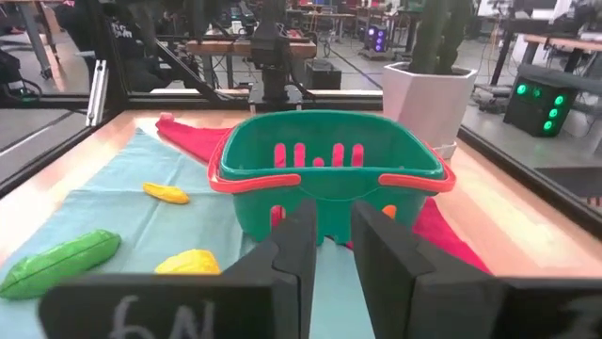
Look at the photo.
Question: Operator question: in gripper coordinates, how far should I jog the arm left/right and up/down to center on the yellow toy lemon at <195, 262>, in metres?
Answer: left by 0.095, down by 0.103

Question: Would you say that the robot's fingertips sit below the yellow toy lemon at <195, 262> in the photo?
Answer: no

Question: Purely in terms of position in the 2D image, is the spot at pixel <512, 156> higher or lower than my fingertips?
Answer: higher

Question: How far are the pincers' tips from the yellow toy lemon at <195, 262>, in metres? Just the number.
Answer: 0.174

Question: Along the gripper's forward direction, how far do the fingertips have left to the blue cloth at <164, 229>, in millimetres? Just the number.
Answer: 195

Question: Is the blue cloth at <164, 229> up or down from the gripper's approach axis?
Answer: down

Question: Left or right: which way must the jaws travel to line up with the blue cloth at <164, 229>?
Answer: left

